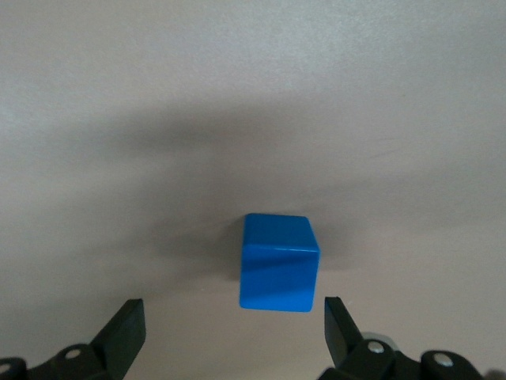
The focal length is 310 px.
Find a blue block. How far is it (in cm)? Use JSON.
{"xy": [280, 245], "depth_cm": 19.4}
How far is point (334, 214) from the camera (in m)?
0.235
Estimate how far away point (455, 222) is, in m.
0.236
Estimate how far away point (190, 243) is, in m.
0.244
